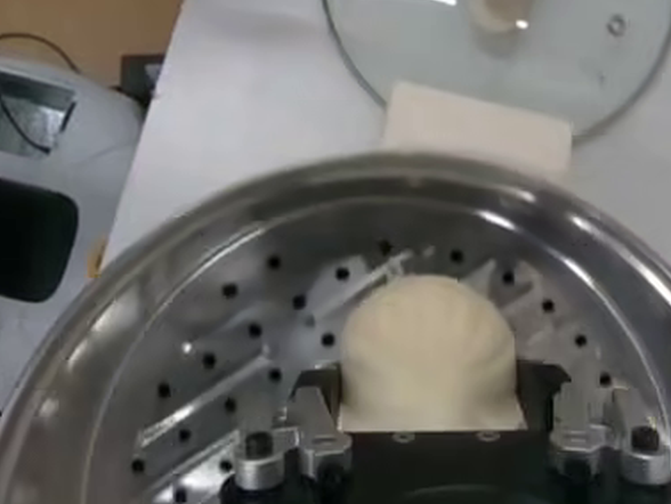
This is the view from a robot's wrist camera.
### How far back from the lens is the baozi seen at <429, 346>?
The baozi seen at <429, 346> sits about 230 mm away.

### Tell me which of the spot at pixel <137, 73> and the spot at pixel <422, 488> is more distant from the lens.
It would be the spot at pixel <137, 73>.

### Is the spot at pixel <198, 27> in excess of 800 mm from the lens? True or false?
false

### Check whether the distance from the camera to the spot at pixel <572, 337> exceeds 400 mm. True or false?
false

